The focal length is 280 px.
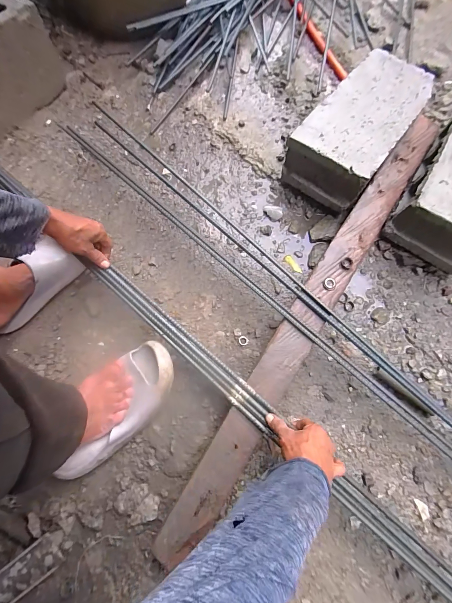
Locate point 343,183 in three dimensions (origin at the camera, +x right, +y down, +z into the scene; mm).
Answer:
(257, -257, 597)

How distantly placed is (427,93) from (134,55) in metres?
0.809

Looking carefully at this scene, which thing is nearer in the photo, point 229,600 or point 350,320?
point 229,600

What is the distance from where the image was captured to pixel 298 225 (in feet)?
2.272

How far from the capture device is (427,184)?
54.1 cm

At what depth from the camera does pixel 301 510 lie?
12.78 inches

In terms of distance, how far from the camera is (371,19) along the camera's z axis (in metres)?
0.848

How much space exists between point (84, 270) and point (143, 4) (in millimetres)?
824

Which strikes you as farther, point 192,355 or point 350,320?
point 350,320

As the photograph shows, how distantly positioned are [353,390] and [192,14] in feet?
3.676

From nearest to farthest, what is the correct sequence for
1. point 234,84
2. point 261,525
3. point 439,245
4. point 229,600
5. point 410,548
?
point 229,600, point 261,525, point 410,548, point 439,245, point 234,84

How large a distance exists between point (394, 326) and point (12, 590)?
2.713 ft

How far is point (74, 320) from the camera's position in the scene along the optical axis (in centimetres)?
62.3

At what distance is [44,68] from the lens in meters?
0.735

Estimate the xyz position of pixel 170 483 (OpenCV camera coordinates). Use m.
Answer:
(-0.103, 0.340, 0.521)

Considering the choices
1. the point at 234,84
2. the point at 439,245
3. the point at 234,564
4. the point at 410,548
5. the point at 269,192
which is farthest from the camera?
the point at 234,84

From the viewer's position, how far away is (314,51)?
32.91 inches

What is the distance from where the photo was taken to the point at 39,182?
0.708m

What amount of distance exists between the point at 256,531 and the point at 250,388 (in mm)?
235

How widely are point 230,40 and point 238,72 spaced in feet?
0.331

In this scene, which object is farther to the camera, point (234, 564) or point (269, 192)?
point (269, 192)

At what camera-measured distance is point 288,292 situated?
64.9 centimetres

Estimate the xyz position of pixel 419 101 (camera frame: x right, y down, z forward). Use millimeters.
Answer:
(432, -446, 605)
